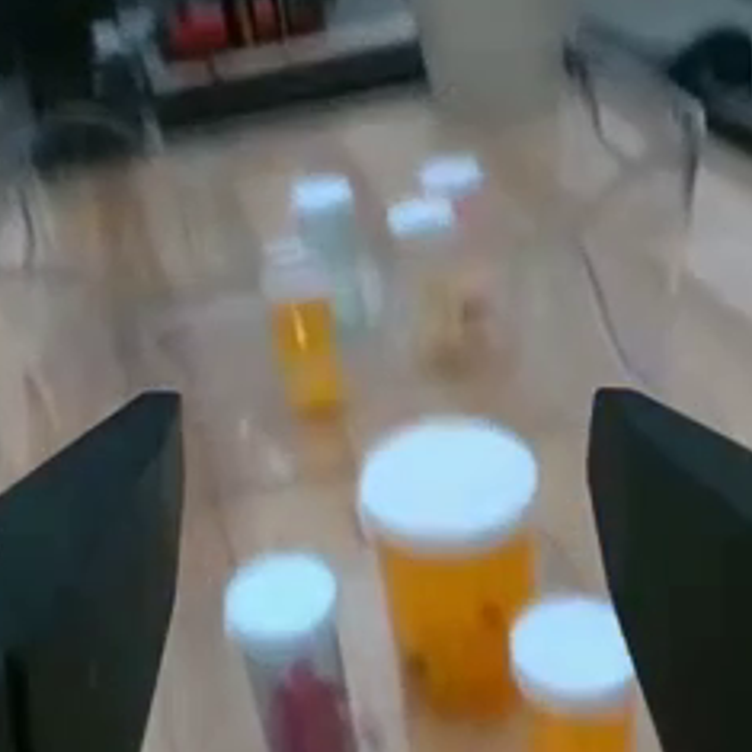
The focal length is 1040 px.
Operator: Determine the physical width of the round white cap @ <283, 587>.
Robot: About 2.6 cm.
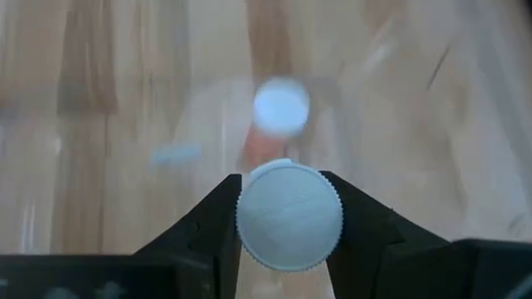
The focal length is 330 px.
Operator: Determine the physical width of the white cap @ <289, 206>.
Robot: About 2.5 cm.
